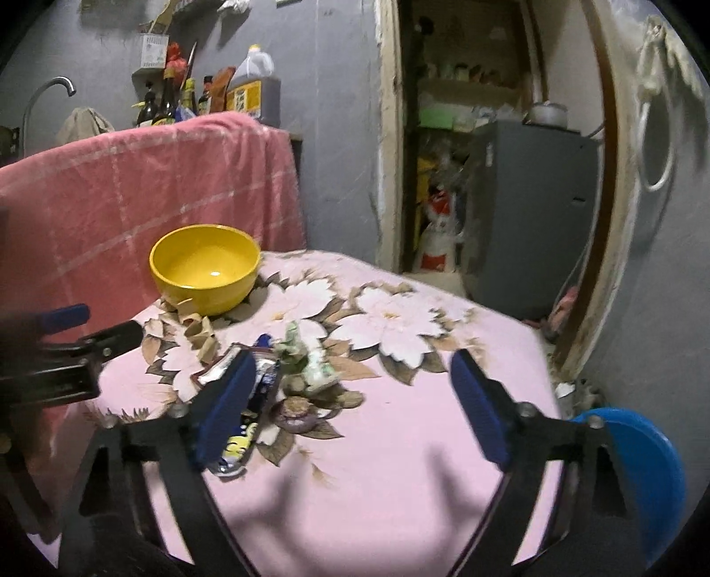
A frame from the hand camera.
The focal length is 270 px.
Operator: Is the large jug seen at column 253, row 84 farther from the camera than the pink floral cloth seen at column 422, row 422, or is it the other way around?
Robot: large jug
Operator: Is the grey fridge seen at column 528, row 213 farther from the camera than the pink towel seen at column 155, row 178, or is it the other way around?
Robot: grey fridge
Operator: Is the crumpled brown paper seen at column 200, row 331 farther from the camera than the yellow bowl seen at column 204, row 266, or is it the other way around?
Robot: yellow bowl
